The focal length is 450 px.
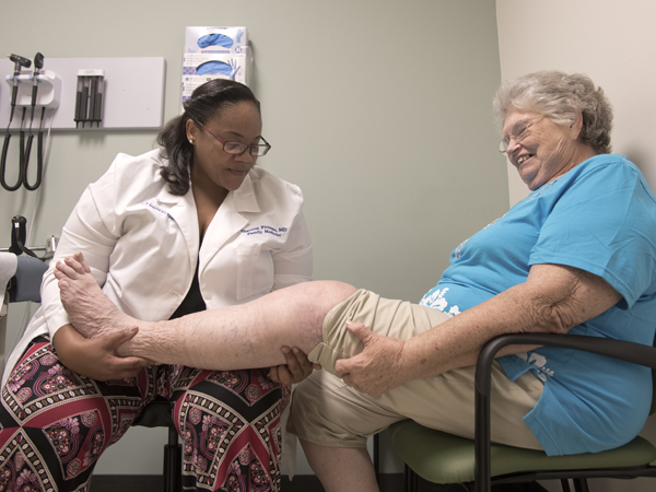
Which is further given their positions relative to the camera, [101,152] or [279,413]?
[101,152]

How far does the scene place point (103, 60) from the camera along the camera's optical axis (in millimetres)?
2031

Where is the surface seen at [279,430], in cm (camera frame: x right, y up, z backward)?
(-11, -43, -105)

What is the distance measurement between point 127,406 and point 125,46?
5.51ft

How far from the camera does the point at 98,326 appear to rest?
108 cm

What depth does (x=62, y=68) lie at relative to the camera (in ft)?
6.67

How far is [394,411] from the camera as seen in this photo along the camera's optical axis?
107 centimetres

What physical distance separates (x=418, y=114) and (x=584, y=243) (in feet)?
4.21

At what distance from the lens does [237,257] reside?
1.29 m

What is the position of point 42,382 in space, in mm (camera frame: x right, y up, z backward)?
(-635, -303, -1004)

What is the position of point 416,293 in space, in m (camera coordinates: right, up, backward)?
(0.38, -0.21, -1.98)

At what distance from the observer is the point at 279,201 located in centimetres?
145

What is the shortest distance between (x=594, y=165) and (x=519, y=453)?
2.10 feet

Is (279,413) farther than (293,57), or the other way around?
(293,57)

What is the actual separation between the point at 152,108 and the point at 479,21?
1540 millimetres

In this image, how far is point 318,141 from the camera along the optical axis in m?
2.02

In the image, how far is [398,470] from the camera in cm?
187

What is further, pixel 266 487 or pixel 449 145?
pixel 449 145

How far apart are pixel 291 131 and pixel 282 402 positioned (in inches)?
49.7

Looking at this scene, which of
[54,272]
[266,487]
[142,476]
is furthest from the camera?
[142,476]

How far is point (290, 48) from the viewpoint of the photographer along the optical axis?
206 cm

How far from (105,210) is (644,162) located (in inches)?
57.6

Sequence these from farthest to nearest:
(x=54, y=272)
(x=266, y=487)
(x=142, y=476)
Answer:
1. (x=142, y=476)
2. (x=54, y=272)
3. (x=266, y=487)
